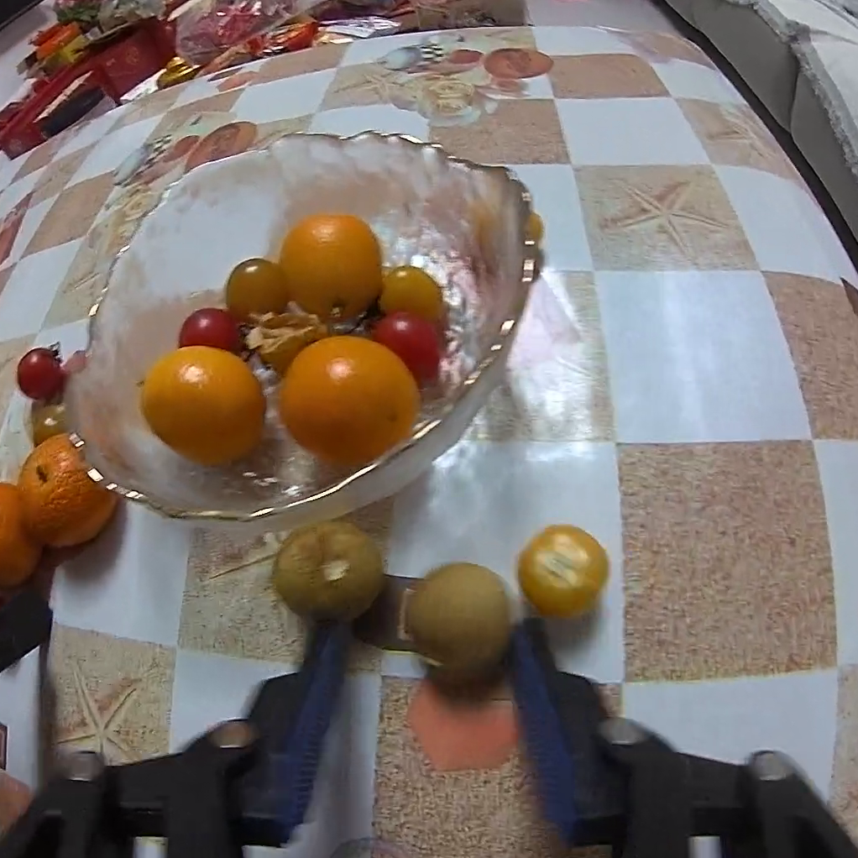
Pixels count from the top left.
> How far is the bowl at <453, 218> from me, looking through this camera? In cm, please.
14.9
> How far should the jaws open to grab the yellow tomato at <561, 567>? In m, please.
0.020
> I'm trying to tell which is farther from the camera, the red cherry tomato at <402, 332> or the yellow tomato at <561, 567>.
red cherry tomato
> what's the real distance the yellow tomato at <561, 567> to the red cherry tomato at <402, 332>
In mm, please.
74
